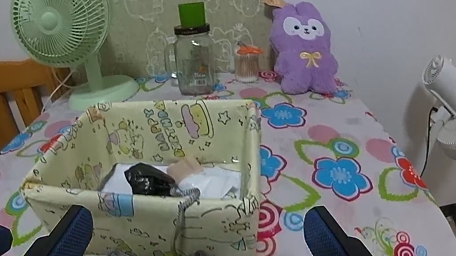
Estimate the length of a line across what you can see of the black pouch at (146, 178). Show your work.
True size ≈ 5.5 cm
Opposite edges: (125, 177), (175, 181)
Size in the image = sqrt((175 - 125)^2 + (181 - 177)^2) = 50 px
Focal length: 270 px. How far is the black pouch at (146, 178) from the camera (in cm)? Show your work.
Distance from the camera = focal length * true size / size in the image = 270 * 5.5 / 50 = 29.7 cm
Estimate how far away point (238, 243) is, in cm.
18.5
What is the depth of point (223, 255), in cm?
19.7
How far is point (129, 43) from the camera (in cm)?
66.1
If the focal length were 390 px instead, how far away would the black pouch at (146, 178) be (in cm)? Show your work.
Distance from the camera = focal length * true size / size in the image = 390 * 5.5 / 50 = 42.9 cm
